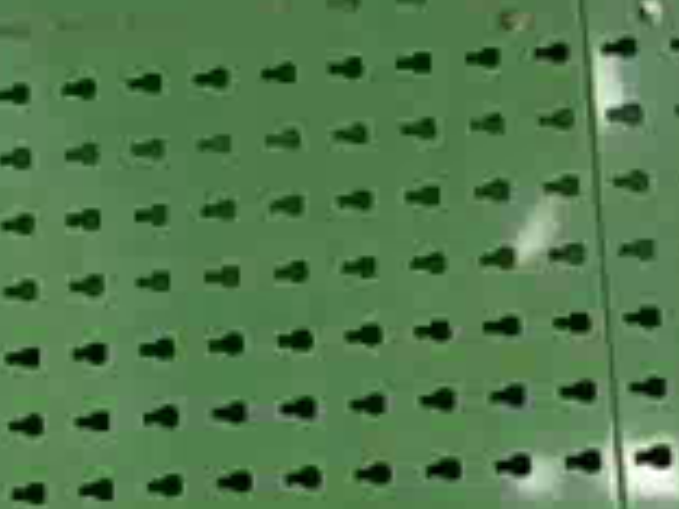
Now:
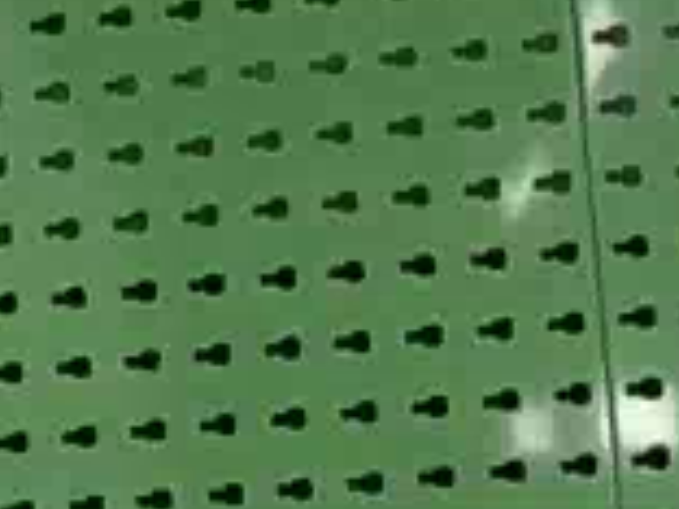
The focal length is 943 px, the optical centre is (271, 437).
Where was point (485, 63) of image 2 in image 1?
[502, 136]
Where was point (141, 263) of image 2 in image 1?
[162, 323]
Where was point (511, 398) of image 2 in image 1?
[523, 463]
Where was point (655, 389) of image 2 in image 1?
[663, 458]
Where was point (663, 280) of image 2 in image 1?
[674, 351]
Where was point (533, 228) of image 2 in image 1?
[547, 297]
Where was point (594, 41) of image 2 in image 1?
[608, 118]
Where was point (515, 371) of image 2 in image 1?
[527, 437]
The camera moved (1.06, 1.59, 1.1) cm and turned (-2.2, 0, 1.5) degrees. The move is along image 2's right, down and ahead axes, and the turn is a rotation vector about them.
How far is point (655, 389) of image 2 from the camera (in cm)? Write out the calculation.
In image 1: (663, 458)
Lens distortion: small
Corrected for the turn = (663, 458) rotated by (2.2, 0, -1.5) degrees = (663, 412)
Disparity in y = 412 - 389 = 23 px
Pixels from centre = 412 - 437 = -25 px
Depth = (focal length * move down - pixels from centre * move ahead) / disparity = (943 * 1.59 - (-25) * 1.1) / 23 = (1499.37 - (-27.5)) / 23 = 1526.87 / 23 = 66.4 cm
